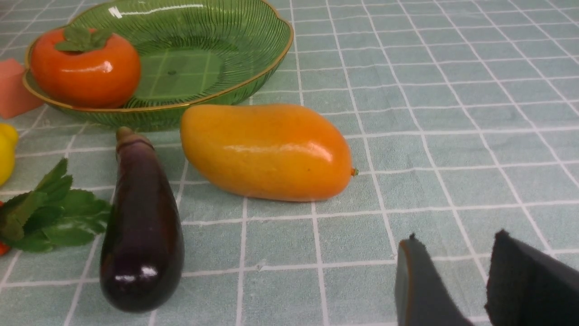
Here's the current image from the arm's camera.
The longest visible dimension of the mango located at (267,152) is 11 centimetres.
